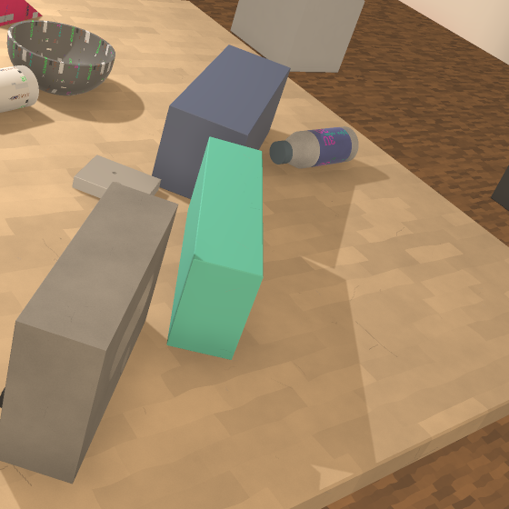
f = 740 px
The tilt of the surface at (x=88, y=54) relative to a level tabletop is 70°.
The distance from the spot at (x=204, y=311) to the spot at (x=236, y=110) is 30.4 cm.
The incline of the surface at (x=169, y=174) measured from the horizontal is 90°.
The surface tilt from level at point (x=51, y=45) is 64°.
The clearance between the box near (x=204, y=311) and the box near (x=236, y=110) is 1.6 cm.
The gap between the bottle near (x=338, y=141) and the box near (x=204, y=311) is 15.3 cm.
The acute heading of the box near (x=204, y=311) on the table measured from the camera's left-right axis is 90°.
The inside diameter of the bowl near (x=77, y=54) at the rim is 12.7 cm.
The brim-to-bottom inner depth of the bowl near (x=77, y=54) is 5.6 cm.
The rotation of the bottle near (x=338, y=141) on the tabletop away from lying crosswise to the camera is 40°.
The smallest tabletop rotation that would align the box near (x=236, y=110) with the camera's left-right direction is 77°.
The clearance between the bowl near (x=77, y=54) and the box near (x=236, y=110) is 12.3 cm.
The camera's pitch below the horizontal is 33°.
